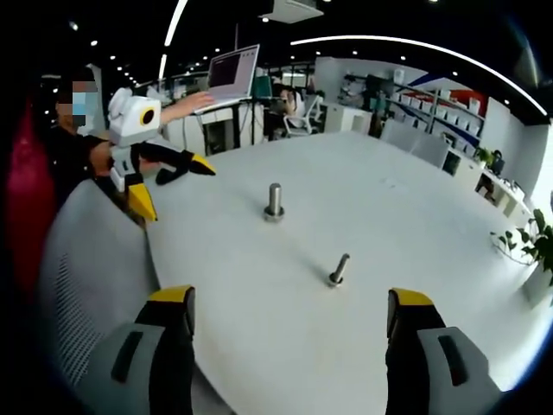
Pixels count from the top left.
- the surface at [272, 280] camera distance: 227 millimetres.
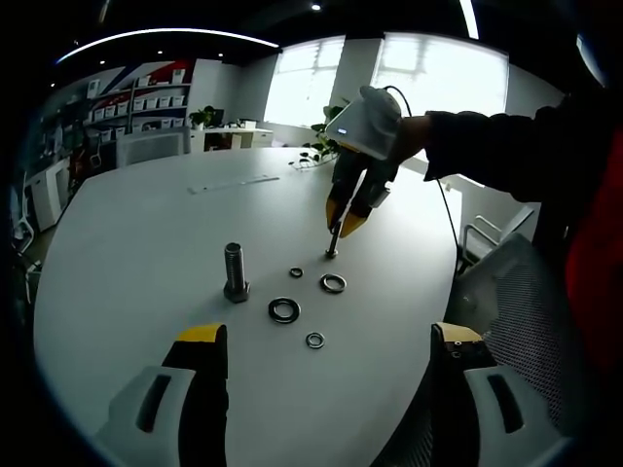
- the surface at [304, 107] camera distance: 3081 millimetres.
